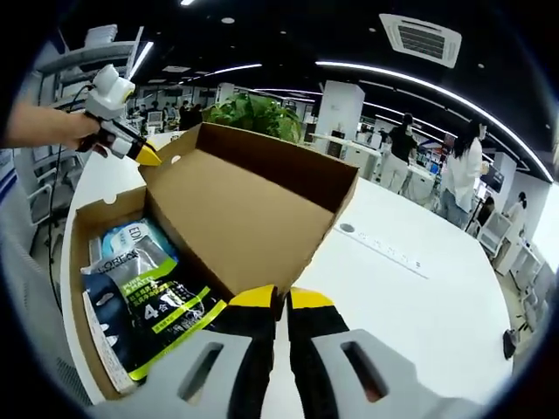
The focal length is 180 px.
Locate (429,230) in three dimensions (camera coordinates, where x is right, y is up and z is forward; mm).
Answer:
(557, -89, 520)

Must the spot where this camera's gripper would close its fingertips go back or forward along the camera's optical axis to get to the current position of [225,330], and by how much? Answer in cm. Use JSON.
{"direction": "back", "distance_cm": 6.4}

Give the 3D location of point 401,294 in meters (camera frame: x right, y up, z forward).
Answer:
(0.224, -0.164, 0.259)

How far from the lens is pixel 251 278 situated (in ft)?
0.504

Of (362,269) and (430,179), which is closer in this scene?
(362,269)

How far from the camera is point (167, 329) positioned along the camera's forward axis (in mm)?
103

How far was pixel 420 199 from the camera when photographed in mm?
2231

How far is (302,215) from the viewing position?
19.9 cm

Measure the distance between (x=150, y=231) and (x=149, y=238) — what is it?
0.037m

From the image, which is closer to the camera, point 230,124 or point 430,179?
point 230,124

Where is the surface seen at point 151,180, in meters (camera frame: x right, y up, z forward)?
(-0.227, 0.046, 0.264)

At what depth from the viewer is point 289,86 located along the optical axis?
5.164 meters

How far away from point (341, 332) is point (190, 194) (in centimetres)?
23.7

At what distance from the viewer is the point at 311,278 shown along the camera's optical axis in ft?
0.923

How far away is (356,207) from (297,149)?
0.420 m

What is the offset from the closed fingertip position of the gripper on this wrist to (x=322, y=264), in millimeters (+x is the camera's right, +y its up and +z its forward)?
(64, -48, 187)

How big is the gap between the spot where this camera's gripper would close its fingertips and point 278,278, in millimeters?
31

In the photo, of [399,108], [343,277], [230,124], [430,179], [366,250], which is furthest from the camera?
[399,108]

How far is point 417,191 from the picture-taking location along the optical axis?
222.5 cm

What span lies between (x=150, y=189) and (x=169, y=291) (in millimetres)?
190

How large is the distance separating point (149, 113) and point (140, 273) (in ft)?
17.995

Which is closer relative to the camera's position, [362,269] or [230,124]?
[362,269]

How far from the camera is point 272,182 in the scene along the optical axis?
0.783 feet

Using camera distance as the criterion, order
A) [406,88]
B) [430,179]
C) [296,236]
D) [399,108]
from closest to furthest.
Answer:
1. [296,236]
2. [430,179]
3. [406,88]
4. [399,108]

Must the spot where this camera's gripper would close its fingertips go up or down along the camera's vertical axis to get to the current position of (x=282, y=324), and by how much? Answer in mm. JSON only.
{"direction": "down", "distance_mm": 95}

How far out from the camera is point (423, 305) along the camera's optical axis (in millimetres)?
229

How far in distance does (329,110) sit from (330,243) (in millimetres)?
5696
